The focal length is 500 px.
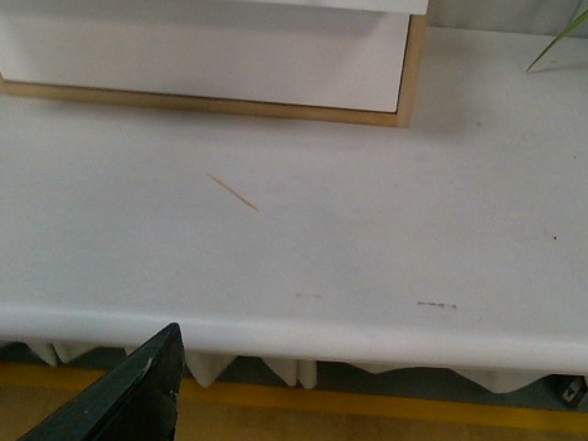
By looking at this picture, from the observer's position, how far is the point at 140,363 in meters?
0.086

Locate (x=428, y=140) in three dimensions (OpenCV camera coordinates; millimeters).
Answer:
(108, -64, 392)

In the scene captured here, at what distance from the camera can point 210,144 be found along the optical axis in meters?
0.385

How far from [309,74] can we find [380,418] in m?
0.800

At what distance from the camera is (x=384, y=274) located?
0.921ft

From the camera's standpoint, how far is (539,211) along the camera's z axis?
327 mm

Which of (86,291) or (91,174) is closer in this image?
(86,291)

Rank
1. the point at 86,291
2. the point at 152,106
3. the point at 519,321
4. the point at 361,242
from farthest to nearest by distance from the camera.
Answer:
the point at 152,106, the point at 361,242, the point at 86,291, the point at 519,321

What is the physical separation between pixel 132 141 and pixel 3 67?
0.138 metres

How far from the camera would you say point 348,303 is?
26.4cm

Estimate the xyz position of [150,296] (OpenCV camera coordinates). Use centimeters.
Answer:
(-7.5, 4.0, 27.0)

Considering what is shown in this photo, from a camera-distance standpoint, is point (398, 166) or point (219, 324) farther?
point (398, 166)

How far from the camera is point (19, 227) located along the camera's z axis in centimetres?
31.5

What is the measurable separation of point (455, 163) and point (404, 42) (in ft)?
0.316

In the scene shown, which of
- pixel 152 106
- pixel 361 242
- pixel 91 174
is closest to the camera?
pixel 361 242

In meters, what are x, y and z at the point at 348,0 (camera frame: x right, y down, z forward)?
(0.029, -0.118, 0.268)

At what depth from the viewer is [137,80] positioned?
412 millimetres

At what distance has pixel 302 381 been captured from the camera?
944 millimetres

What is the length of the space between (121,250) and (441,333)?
185 mm

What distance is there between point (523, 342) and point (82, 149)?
0.323m

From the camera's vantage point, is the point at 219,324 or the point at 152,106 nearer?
the point at 219,324

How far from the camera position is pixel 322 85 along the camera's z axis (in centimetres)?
39.1

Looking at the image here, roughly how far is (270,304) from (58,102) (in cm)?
28.9
